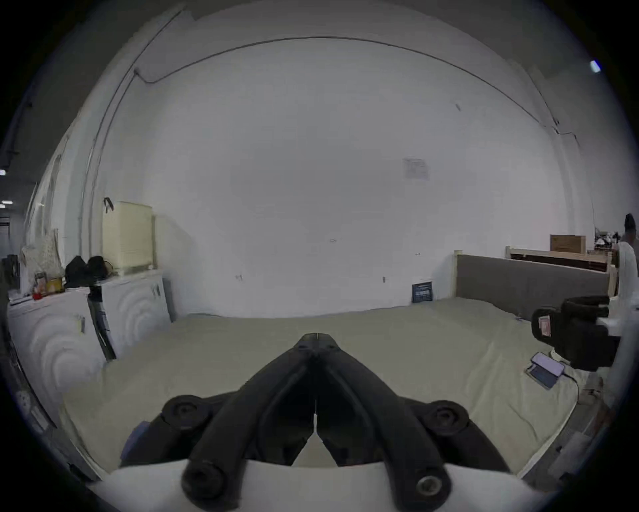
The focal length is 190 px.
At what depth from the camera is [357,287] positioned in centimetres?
121.4

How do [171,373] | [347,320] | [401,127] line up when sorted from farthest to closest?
[401,127]
[347,320]
[171,373]

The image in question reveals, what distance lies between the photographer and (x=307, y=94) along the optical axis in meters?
1.126

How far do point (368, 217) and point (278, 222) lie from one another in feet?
1.912

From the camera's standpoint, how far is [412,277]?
1226mm

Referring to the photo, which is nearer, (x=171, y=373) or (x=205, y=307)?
(x=171, y=373)

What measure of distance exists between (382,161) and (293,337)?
1242 millimetres

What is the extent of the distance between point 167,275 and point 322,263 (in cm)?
121.4

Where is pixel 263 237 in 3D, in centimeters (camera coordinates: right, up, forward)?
(-36.2, 12.5, 117.6)

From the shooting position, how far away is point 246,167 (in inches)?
45.14

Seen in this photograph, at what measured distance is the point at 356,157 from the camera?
3.827ft

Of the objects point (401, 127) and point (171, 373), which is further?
point (401, 127)

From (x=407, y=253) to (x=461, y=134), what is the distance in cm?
130.9

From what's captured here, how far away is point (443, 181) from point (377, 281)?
0.950 m

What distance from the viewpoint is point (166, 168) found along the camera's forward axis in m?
1.110

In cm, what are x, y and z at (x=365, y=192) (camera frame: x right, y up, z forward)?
(30.1, 42.7, 118.3)

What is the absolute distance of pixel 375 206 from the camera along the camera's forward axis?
1190 millimetres

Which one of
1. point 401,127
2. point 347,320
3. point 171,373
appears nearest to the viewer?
point 171,373

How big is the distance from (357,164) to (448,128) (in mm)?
1021

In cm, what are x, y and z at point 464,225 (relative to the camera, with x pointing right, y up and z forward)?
(116.0, 25.0, 122.0)

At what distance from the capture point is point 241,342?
794 mm

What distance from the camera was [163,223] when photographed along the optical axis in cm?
113.6
